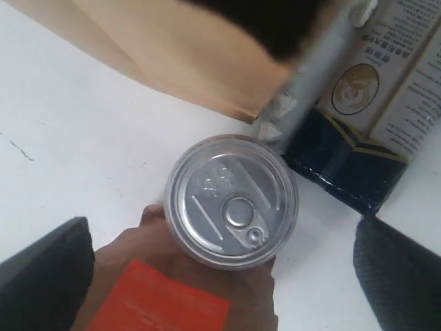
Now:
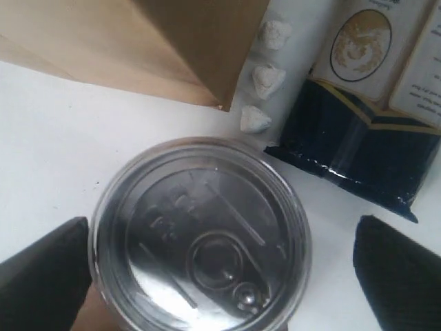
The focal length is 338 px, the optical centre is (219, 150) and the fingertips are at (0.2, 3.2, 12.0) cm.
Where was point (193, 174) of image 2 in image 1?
[232, 158]
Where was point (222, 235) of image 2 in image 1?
[244, 197]
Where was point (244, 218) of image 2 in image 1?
[259, 188]
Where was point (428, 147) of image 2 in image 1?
[394, 171]
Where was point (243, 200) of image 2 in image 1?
[261, 178]
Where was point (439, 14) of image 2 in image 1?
[415, 75]
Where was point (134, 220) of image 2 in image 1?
[192, 181]
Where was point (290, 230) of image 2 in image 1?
[287, 198]
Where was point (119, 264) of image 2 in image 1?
[179, 205]
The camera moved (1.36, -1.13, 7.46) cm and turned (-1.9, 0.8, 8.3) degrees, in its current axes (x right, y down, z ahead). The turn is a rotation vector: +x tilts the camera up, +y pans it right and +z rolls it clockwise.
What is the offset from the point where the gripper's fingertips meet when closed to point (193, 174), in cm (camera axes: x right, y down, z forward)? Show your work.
Match in image 1: (232, 158)
Lens distortion: small
Without the rotation = (232, 158) rotated by (1.9, -0.8, -8.3) degrees = (227, 145)
Shift in x = 227 − 193 = 34 px
Pixels from centre = 227 − 219 = 8 px
Depth = (focal length × move right − pixels from centre × move ahead) / shift = (338 × 1.36 − 8 × 7.46) / 34 = (459.68 − 59.68) / 34 = 400 / 34 = 11.8 cm
Right of the camera = (x − centre x) × depth / focal length = (193 − 219) × 11.8 / 338 = -0.9 cm
Down from the camera = (y − centre y) × depth / focal length = (174 − 150) × 11.8 / 338 = 0.8 cm
From the fingertips = (right, down, depth) − fingertips = (-0.9, 0.8, 11.8) − (0.2, 3.2, 12.0) = (-1.1, -2.4, -0.2) cm
Between the fingers? no
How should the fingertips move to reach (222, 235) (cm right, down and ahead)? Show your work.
Match in image 1: (244, 197)
Lens distortion: small
Without the rotation = (244, 197) rotated by (1.9, -0.8, -8.3) degrees = (245, 182)
Shift in y = 182 − 235 = -53 px
Pixels from centre = 182 − 150 = 32 px
Depth = (focal length × move down − pixels from centre × move ahead) / shift = (338 × (-1.13) − 32 × 7.46) / (-53) = (-381.94 − 238.72) / (-53) = -620.66 / (-53) = 11.7 cm
Right of the camera = (x − centre x) × depth / focal length = (222 − 219) × 11.7 / 338 = 0.1 cm
Down from the camera = (y − centre y) × depth / focal length = (235 − 150) × 11.7 / 338 = 2.9 cm
From the fingertips = (right, down, depth) − fingertips = (0.1, 2.9, 11.7) − (0.2, 3.2, 12.0) = (-0.1, -0.3, -0.3) cm
Between the fingers? yes
